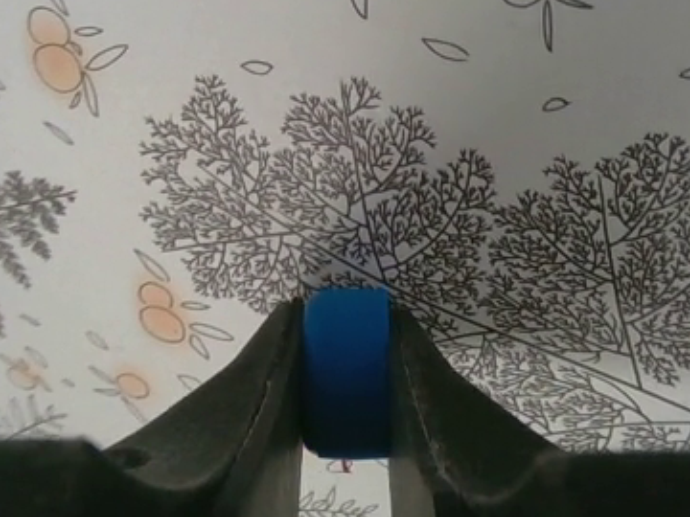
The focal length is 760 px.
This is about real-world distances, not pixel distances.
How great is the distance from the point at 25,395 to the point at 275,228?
0.10m

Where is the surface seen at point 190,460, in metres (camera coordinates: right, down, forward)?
(-0.015, 0.020, 0.074)

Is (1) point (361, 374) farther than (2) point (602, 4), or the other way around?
(1) point (361, 374)

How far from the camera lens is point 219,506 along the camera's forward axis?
0.219 ft

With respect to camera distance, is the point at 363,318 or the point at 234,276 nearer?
the point at 363,318

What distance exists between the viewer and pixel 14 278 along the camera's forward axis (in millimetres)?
177

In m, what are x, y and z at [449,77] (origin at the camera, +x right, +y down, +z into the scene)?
(0.017, -0.029, 0.121)

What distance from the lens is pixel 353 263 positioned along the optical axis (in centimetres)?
14.6

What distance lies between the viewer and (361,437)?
13.4cm

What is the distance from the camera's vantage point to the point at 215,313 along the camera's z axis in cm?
16.4

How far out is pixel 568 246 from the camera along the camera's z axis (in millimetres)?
130

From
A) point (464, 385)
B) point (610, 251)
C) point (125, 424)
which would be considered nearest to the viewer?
point (464, 385)

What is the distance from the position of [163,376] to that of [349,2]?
0.10m

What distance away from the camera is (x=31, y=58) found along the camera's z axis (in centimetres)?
14.2

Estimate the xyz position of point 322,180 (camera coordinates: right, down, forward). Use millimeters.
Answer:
(-4, -14, 138)

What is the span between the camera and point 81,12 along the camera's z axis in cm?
13.4

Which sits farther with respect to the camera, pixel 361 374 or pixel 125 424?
pixel 125 424

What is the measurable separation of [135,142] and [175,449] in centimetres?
8.3

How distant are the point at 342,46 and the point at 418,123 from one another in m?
0.02

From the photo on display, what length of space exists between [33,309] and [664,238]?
0.460 ft

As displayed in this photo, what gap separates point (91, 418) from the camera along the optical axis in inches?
7.74

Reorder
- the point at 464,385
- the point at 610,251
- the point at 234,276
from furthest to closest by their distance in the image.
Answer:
the point at 234,276, the point at 610,251, the point at 464,385

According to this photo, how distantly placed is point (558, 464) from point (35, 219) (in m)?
0.15
